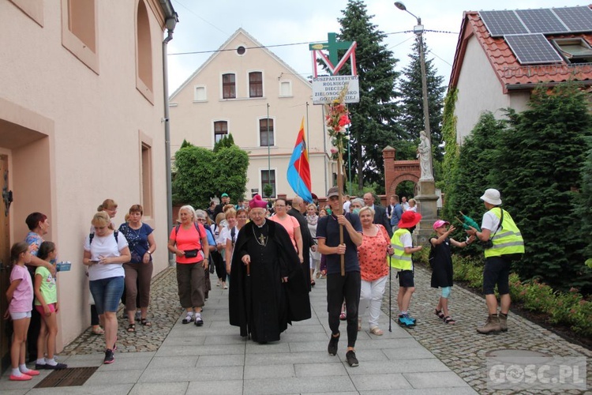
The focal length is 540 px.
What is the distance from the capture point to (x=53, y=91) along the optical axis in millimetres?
6738

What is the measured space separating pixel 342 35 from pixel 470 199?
32.2m

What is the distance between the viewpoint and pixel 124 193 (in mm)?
10242

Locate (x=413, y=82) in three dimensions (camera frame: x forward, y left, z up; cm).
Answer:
(5403, -1169, 1146)

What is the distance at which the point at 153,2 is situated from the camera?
13508 millimetres

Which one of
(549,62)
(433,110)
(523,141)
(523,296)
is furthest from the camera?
(433,110)

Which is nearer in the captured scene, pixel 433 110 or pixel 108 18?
pixel 108 18

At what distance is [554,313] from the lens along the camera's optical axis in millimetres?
7469

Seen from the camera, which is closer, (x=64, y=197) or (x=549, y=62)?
(x=64, y=197)

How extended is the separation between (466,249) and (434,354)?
8.15 meters

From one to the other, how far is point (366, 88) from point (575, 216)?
3569cm

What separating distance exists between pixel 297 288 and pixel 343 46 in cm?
1279

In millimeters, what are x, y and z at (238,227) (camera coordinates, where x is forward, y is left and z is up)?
(10172, 1075, -556)

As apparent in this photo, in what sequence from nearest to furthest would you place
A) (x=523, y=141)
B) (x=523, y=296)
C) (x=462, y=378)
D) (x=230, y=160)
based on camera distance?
(x=462, y=378), (x=523, y=296), (x=523, y=141), (x=230, y=160)

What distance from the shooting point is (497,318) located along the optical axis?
7.13 meters

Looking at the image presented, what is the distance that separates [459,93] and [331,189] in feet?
52.9

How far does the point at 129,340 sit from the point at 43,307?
168cm

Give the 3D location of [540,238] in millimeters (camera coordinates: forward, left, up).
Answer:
(9648, -4352, -738)

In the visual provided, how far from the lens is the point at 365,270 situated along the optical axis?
7074 millimetres

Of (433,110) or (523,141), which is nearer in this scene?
(523,141)

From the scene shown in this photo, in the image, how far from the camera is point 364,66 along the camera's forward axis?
44.1m

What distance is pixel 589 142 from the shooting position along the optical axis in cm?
755

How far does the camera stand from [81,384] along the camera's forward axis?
5.36 m
